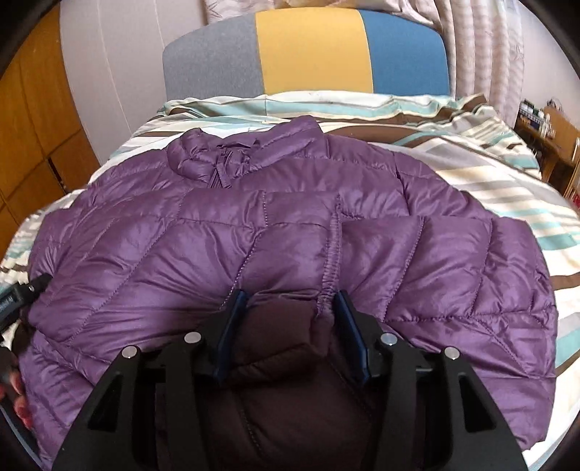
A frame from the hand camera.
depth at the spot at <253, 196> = 15.4 centimeters
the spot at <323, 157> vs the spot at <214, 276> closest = The spot at <214, 276>
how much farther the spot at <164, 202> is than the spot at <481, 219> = 4.2 centimeters
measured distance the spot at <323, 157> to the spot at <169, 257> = 14.4 centimeters
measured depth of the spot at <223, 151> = 21.3 centimeters
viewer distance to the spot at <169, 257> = 12.2 centimeters
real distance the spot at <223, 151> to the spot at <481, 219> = 24.3 centimeters
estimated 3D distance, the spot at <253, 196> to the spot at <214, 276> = 6.5 centimeters
